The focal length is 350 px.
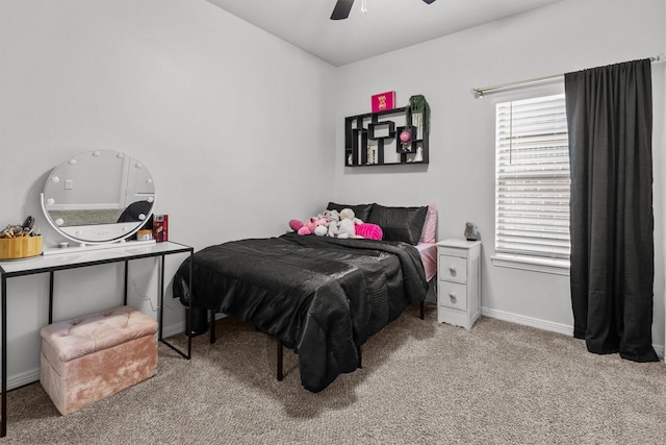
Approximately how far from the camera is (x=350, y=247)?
282cm

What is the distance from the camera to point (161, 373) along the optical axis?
84.8 inches

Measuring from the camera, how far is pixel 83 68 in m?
2.21

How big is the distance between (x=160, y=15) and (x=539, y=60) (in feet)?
9.74

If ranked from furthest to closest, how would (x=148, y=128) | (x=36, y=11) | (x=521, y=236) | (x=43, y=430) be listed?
(x=521, y=236)
(x=148, y=128)
(x=36, y=11)
(x=43, y=430)

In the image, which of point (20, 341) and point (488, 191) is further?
point (488, 191)

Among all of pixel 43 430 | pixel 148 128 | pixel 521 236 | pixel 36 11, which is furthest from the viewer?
pixel 521 236

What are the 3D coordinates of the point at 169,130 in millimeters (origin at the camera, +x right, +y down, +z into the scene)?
(-1250, -698, 2654)

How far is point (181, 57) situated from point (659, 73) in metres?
3.42

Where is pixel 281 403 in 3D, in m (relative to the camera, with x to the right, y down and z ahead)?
(-0.28, 0.97, 1.86)

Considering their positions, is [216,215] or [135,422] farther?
[216,215]

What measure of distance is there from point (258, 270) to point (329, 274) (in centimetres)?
46

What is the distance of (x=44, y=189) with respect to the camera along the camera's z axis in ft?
6.80

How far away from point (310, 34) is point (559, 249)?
2.95 m

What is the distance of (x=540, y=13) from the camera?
111 inches

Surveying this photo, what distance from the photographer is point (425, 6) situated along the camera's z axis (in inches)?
112

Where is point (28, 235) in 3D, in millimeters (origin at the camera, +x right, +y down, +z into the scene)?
(-1685, 69, 1928)

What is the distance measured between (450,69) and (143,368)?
3.47 m

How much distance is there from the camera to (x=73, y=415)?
175 cm

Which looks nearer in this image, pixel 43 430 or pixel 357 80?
pixel 43 430

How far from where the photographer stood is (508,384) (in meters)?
2.06

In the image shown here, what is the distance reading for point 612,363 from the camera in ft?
7.58

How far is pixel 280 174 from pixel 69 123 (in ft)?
5.86
